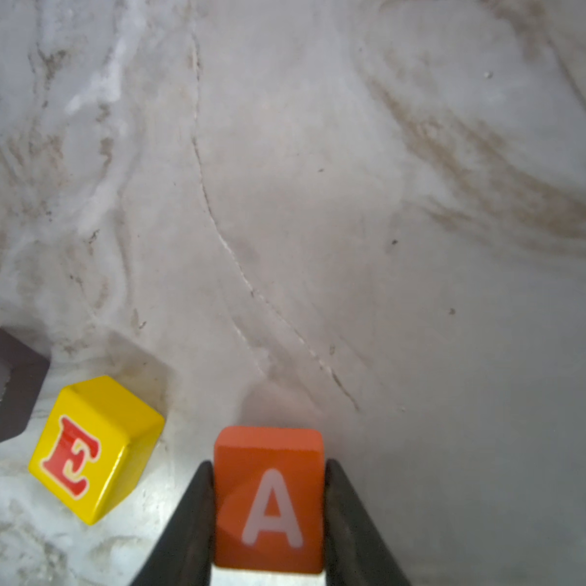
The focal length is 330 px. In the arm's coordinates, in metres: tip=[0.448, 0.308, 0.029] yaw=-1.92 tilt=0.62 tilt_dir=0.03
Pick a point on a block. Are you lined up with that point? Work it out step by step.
Block: pixel (269, 499)
Going straight down, the gripper lands at: (271, 478)
Gap right in the picture ≈ 0.003 m
Gap up in the picture ≈ -0.001 m
Picture right, in the arm's axes = (cos(yaw), sin(yaw)) = (cos(-1.92), sin(-1.92)) = (-0.342, -0.940)
Picture up, in the arm's axes = (-sin(yaw), cos(yaw)) = (0.940, -0.342)
Move = gap right × picture right + gap up × picture up = 0.003 × (-0.342, -0.940) + (-0.001) × (0.940, -0.342) = (-0.002, -0.002) m
New position = tip + move = (0.448, 0.308) + (-0.002, -0.002) = (0.446, 0.306) m
Length of the move = √((-0.002)² + (-0.002)²) = 0.003 m
Lined up (within 0.02 m)? 0.003 < 0.02, so yes
